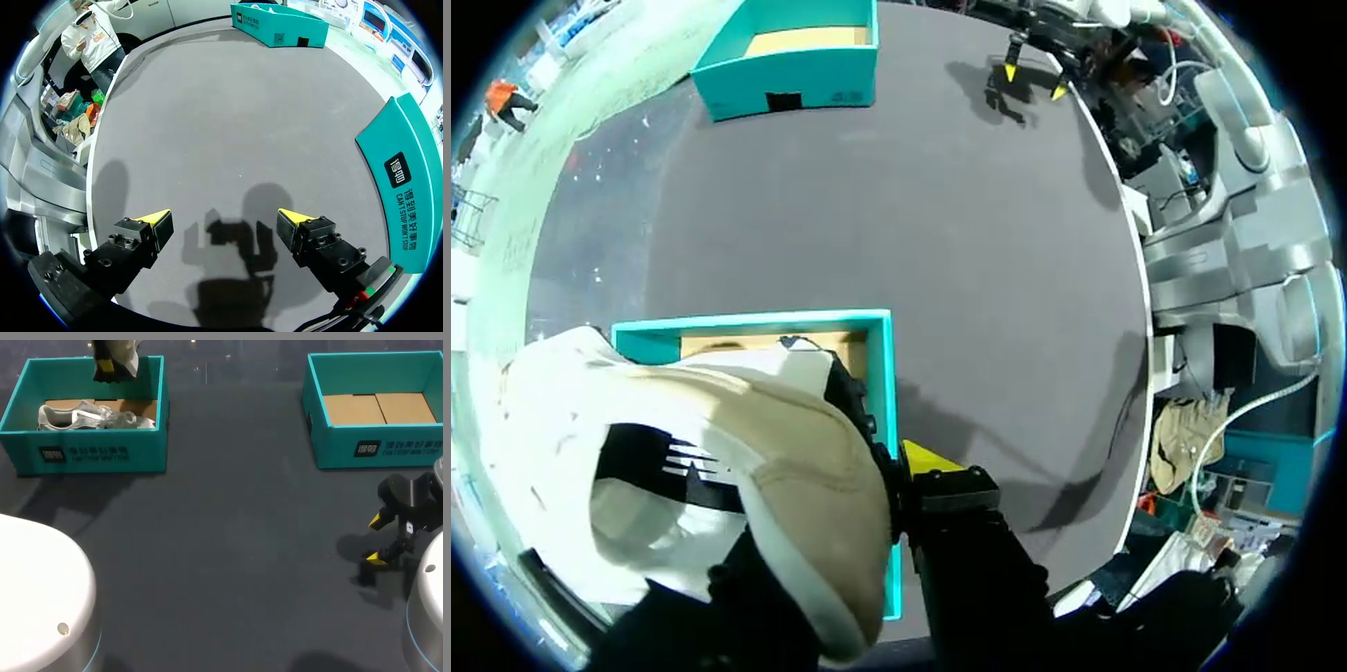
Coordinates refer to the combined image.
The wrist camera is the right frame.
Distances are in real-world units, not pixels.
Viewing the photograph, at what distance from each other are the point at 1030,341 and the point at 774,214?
428 millimetres

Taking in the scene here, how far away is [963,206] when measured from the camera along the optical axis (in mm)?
426

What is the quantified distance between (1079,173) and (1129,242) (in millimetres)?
200

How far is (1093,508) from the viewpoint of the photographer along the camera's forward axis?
0.436 metres

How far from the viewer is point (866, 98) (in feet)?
1.291

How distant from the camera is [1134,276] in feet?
1.607

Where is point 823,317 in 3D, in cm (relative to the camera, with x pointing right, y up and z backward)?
(-5.7, 1.4, -24.9)

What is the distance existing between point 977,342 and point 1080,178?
0.461 meters

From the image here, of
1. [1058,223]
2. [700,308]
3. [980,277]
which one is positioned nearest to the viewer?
[700,308]

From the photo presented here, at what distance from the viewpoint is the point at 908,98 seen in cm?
42.9

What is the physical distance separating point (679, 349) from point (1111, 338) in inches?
29.01

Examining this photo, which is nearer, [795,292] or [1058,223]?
[795,292]

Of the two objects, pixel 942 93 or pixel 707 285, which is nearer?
pixel 707 285

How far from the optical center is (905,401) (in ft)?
1.286

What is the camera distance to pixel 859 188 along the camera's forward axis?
402mm

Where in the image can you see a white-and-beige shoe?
(732,490)

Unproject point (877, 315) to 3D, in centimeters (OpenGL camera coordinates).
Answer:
(-1.1, 1.7, -25.4)

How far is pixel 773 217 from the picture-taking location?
38.0cm
